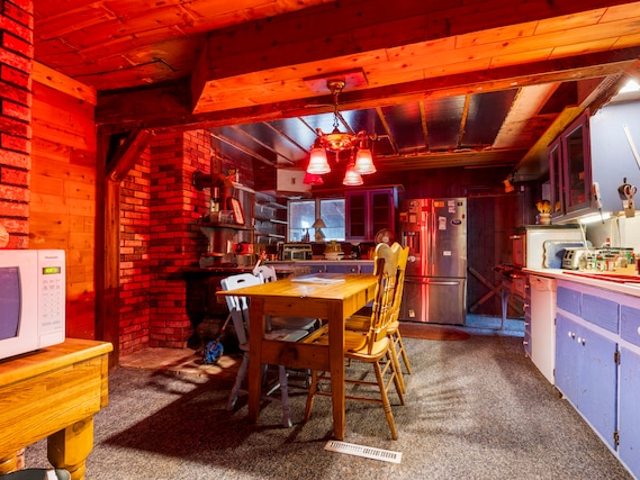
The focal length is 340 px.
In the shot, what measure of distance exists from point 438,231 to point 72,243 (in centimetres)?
447

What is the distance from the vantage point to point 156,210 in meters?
3.97

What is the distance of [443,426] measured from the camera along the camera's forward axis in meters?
2.06

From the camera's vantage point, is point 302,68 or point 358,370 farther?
point 358,370

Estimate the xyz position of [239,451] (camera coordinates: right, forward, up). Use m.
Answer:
(-0.43, 1.85, -1.13)

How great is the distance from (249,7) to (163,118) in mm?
1384

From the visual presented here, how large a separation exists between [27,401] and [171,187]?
10.7 ft

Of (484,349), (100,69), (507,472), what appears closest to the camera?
(507,472)

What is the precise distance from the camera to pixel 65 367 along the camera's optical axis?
3.39ft

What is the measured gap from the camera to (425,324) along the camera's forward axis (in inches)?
199

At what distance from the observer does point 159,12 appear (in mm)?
2091

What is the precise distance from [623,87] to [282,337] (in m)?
3.02

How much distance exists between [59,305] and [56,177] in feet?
7.72

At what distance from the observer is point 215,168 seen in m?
4.51

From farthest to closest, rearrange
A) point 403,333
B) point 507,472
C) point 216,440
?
point 403,333
point 216,440
point 507,472

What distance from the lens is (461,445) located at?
186 centimetres

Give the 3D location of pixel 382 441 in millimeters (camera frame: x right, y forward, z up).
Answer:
(354, 1908, -1125)

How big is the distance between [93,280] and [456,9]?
3.55 metres

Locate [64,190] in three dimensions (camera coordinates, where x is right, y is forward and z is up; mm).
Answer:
(-2167, 2982, 421)

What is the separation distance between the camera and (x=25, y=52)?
5.52 feet

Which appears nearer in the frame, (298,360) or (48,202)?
(298,360)

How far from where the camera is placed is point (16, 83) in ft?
5.36
